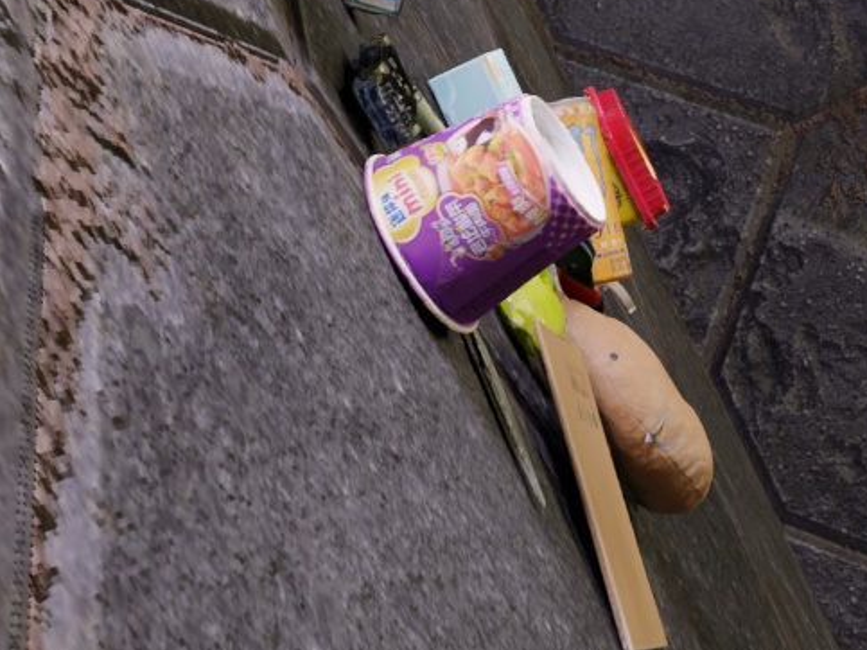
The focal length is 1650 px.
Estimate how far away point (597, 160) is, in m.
1.263
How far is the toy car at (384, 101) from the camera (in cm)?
97.4
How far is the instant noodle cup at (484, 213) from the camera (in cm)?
89.1
